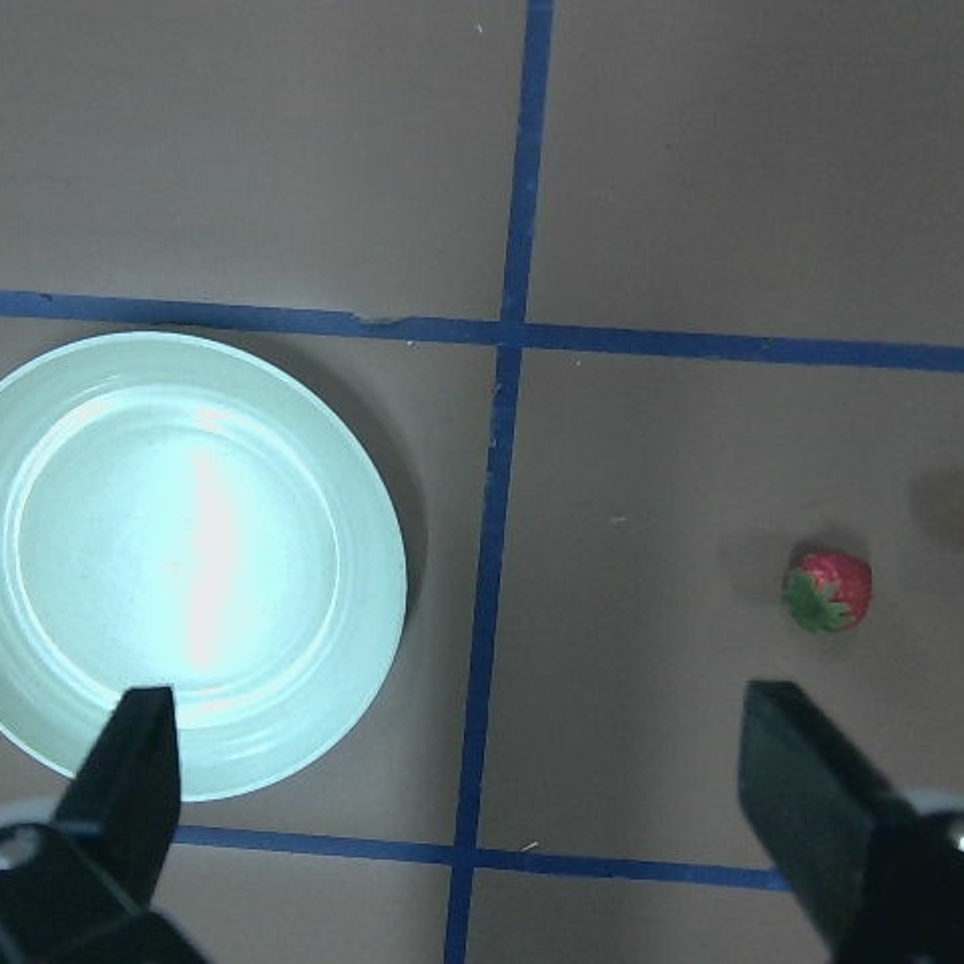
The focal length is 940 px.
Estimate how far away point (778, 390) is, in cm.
37.6
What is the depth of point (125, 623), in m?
0.405
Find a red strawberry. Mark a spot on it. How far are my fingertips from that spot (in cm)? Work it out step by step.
Where the fingertips would meet: pixel (457, 707), depth ≈ 15.9 cm
Red strawberry: pixel (830, 583), depth ≈ 36.5 cm
Forward = object depth - fingertip depth = 36.5 - 15.9 = 20.6 cm
Right of the fingertips ≈ 16.0 cm
Down from the fingertips ≈ 0.2 cm
Total distance = √(forward² + right² + down²) = √(20.6² + 16.0² + 0.2²) = 26.1 cm
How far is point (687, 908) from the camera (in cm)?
43.0
